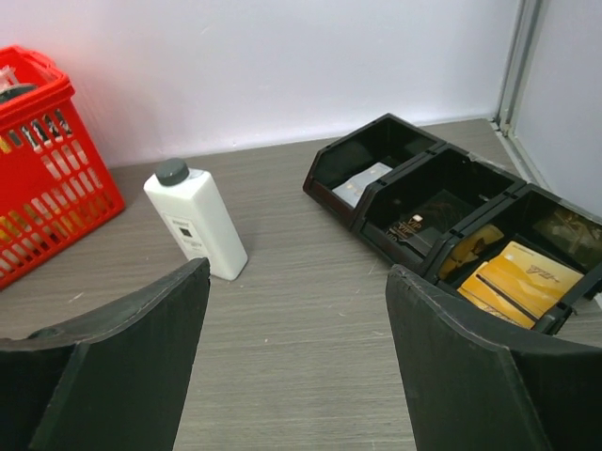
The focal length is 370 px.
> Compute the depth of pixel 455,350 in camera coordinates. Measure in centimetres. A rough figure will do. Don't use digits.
Eight centimetres
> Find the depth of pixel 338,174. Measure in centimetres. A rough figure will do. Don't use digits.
Fifty-nine centimetres
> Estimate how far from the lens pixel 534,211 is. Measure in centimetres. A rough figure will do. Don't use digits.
Forty-three centimetres
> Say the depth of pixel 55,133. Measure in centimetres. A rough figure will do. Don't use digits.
Fifty-two centimetres
